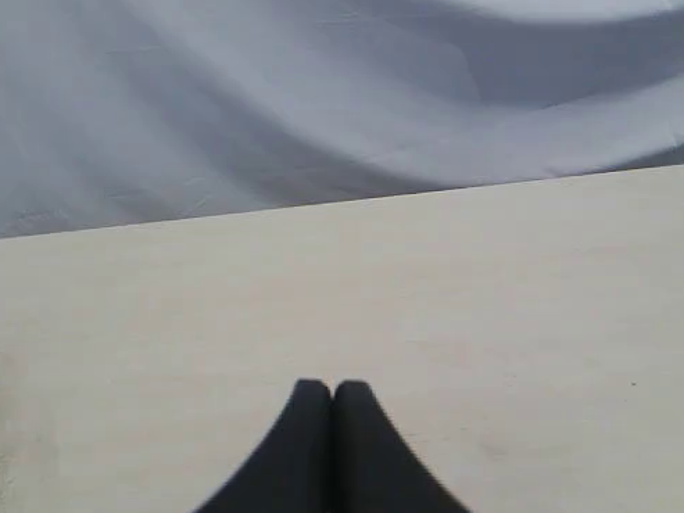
Q1. Distance from camera: which is greater, the spot at (387, 442) or the spot at (236, 287)?
A1. the spot at (236, 287)

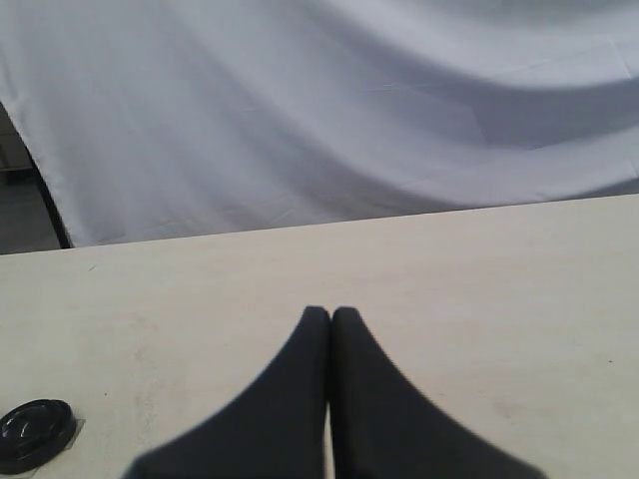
Q2. Distance from camera: which is greater, the spot at (272, 257) or the spot at (421, 359)?
A2. the spot at (272, 257)

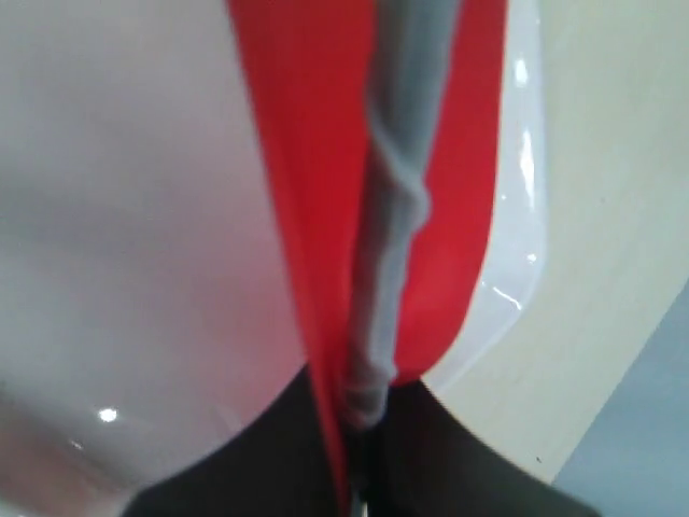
Q3. Distance from camera: which is greater, the spot at (134, 421) or the spot at (307, 416)?
A3. the spot at (134, 421)

